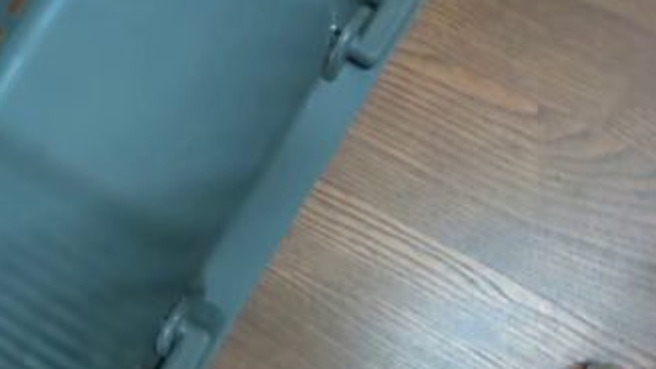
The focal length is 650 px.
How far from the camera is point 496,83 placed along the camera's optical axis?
1.587ft

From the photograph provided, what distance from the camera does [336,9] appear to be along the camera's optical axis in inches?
18.48

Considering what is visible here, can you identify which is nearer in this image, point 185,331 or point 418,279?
point 185,331

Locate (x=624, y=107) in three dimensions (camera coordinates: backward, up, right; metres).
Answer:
(-0.480, 0.054, 0.210)

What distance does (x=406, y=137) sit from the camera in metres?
0.48

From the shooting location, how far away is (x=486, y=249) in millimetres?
460

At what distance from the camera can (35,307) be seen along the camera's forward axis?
0.43 meters

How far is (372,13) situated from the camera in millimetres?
201

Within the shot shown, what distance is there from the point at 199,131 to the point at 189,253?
3.37 inches

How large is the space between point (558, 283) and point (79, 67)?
0.37 metres

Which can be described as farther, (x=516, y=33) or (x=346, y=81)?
(x=516, y=33)

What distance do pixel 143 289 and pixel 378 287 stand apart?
0.16 m

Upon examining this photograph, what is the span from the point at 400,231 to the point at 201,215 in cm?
13.9

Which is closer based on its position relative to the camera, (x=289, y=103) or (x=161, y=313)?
(x=161, y=313)

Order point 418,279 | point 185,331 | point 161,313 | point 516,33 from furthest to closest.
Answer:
point 516,33 > point 418,279 > point 161,313 > point 185,331

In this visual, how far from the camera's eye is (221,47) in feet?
1.52

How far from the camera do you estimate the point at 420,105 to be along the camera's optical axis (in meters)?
0.48

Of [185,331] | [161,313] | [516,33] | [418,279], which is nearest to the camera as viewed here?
[185,331]

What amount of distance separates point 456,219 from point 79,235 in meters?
0.26

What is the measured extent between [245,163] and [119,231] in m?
0.10

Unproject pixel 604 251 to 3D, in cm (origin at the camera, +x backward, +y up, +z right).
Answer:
(-46.0, -4.7, 19.0)

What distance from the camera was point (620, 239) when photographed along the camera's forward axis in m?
0.46

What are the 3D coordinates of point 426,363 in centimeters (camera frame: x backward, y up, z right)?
(-44.5, -12.3, 6.6)
